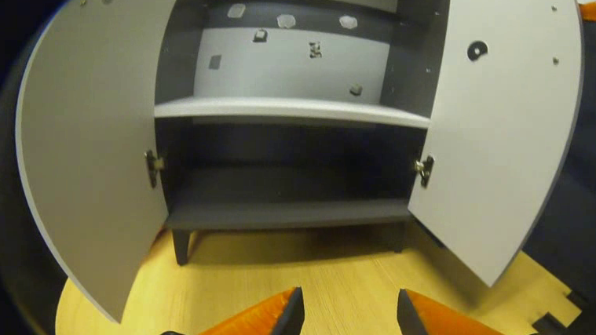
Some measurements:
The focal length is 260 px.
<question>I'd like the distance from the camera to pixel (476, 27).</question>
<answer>253 millimeters</answer>
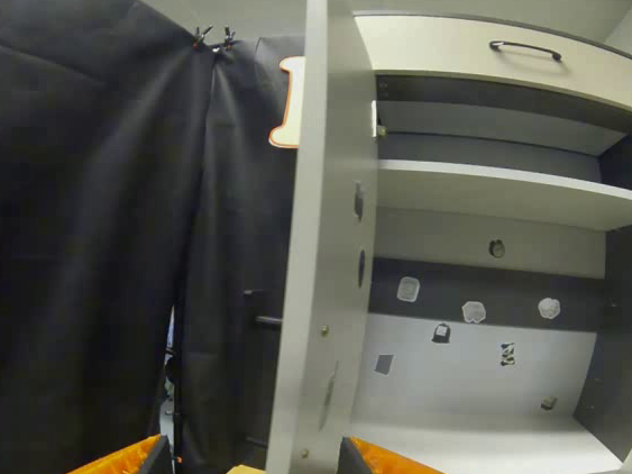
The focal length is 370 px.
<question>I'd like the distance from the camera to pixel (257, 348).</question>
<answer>777 millimeters</answer>
